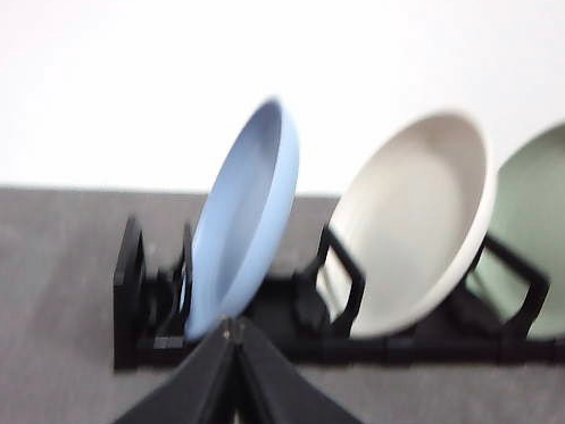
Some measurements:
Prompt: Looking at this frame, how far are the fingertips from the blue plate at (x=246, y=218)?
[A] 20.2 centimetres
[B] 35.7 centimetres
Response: B

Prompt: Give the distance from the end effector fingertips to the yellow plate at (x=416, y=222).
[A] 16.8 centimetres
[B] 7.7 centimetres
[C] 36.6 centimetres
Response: C

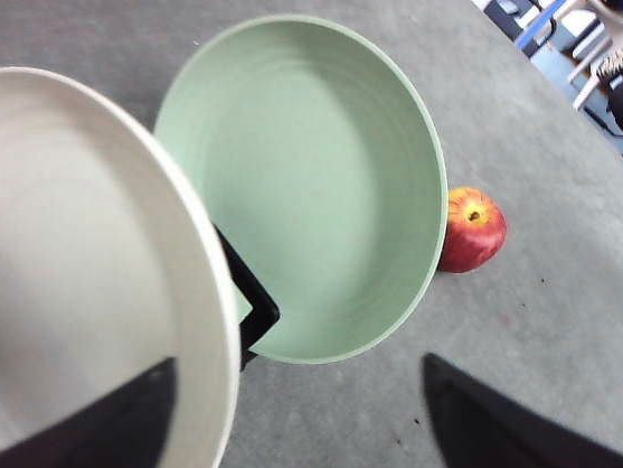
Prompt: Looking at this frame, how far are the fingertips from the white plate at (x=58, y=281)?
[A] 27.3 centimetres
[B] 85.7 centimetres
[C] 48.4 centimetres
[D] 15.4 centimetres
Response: D

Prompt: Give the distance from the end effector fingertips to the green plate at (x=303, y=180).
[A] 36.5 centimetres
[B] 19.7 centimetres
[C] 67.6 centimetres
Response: B

